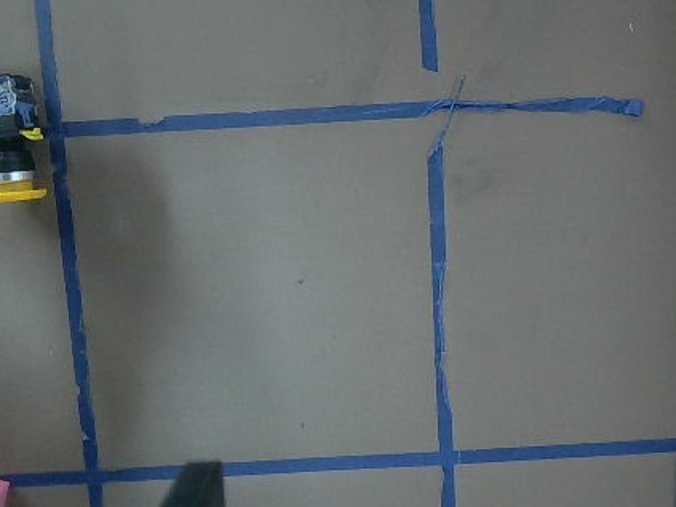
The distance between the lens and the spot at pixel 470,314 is 48.8 cm.
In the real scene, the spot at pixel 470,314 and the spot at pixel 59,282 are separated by 27.0 cm, point to point.
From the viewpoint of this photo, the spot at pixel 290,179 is 47.7 cm away.
